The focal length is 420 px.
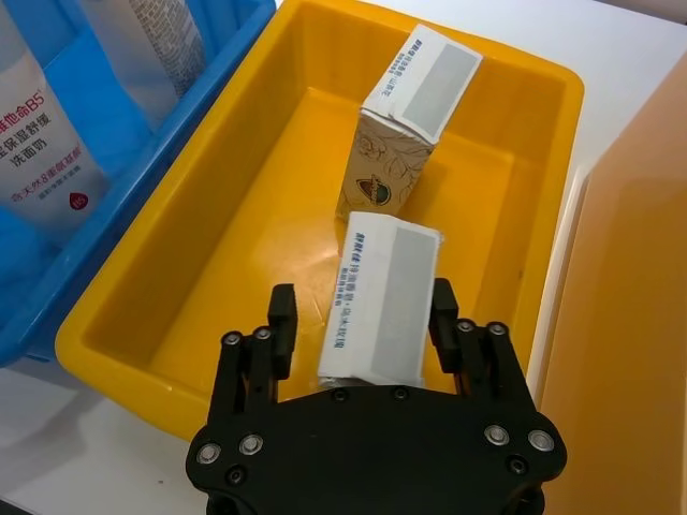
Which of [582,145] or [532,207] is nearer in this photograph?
[532,207]

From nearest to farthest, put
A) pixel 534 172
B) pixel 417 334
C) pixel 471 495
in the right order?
pixel 471 495 < pixel 417 334 < pixel 534 172

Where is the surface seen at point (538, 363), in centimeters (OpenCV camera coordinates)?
(10.5, 5.9, 23.0)

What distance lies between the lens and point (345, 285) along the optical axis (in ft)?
0.488

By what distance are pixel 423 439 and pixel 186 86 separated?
0.221 meters

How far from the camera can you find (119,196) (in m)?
0.190

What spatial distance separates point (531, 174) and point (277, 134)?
163 millimetres

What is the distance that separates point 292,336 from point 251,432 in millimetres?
53

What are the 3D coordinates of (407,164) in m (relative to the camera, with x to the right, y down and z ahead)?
(0.027, -0.040, 0.185)

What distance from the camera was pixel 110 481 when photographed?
8.19 inches

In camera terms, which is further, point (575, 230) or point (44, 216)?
point (575, 230)

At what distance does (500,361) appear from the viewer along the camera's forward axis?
14.2 cm

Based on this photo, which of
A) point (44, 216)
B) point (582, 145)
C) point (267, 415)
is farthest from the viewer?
point (582, 145)

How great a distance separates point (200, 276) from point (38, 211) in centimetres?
8.4

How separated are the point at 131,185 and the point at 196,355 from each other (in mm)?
96

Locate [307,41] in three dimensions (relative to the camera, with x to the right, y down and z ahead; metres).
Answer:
(-0.025, -0.139, 0.271)

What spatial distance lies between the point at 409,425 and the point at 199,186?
0.515 feet

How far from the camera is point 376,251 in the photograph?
149 millimetres

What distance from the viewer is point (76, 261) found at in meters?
0.177

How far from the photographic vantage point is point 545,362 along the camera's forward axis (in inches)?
9.05

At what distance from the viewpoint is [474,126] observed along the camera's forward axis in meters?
0.282

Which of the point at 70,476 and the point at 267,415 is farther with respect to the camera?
the point at 70,476

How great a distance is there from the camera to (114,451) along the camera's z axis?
8.39 inches
